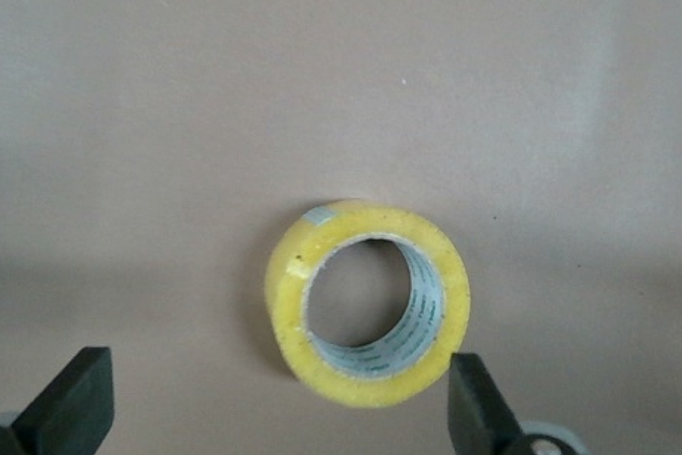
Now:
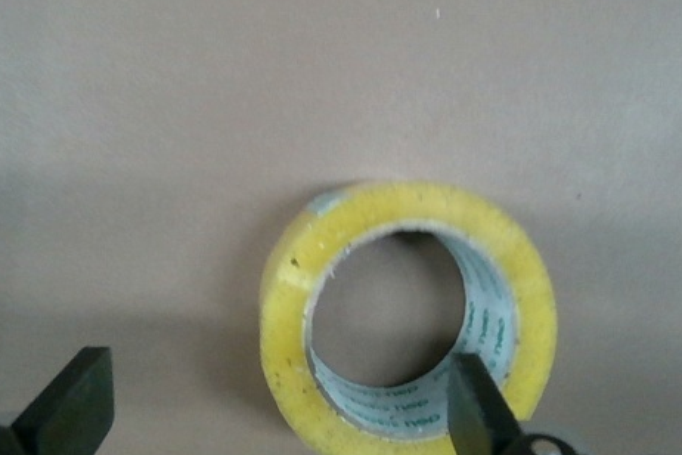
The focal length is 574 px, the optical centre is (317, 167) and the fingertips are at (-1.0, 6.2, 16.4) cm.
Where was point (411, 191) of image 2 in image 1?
[379, 212]
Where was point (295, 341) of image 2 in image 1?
[296, 310]
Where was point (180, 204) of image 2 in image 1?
[211, 210]
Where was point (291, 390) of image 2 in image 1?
[292, 343]
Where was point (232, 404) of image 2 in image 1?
[244, 351]
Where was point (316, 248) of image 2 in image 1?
[314, 249]
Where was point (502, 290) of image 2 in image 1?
[435, 281]
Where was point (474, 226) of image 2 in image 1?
[419, 238]
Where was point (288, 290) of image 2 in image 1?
[294, 276]
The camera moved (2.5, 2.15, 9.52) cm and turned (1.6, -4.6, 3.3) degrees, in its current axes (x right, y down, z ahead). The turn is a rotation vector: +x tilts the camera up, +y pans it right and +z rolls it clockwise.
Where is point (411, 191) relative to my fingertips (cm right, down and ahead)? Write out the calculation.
In image 1: (379, 212)
Lens distortion: small
With the camera's turn undone = (379, 212) rotated by (-1.6, 4.6, -3.3) degrees = (429, 224)
Disparity in y = 224 - 191 = 33 px
Pixels from centre = 224 - 167 = 57 px
Depth = (focal length * move down - pixels from centre * move ahead) / disparity = (574 * 2.15 - 57 * 9.52) / 33 = (1234.1 - 542.64) / 33 = 691.46 / 33 = 21.0 cm
Right of the camera = (x - centre x) * depth / focal length = (411 - 317) * 21.0 / 574 = 3.4 cm
Down from the camera = (y - centre y) * depth / focal length = (191 - 167) * 21.0 / 574 = 0.9 cm
From the fingertips = (right, down, depth) - fingertips = (3.4, 0.9, 21.0) - (-1.0, 6.2, 16.4) = (4.4, -5.3, 4.6) cm
Would the fingertips close on that exact spot? no
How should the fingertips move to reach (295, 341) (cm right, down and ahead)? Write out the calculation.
In image 1: (296, 310)
Lens distortion: small
With the camera's turn undone = (296, 310) rotated by (-1.6, 4.6, -3.3) degrees = (351, 327)
Disparity in x = 351 - 295 = 56 px
Pixels from centre = 351 - 317 = 34 px
Depth = (focal length * move right - pixels from centre * move ahead) / disparity = (574 * 2.5 - 34 * 9.52) / 56 = (1435 - 323.68) / 56 = 1111.32 / 56 = 19.8 cm
Right of the camera = (x - centre x) * depth / focal length = (295 - 317) * 19.8 / 574 = -0.8 cm
Down from the camera = (y - centre y) * depth / focal length = (341 - 167) * 19.8 / 574 = 6.0 cm
From the fingertips = (right, down, depth) - fingertips = (-0.8, 6.0, 19.8) - (-1.0, 6.2, 16.4) = (0.2, -0.2, 3.4) cm
Would the fingertips close on that exact spot? no
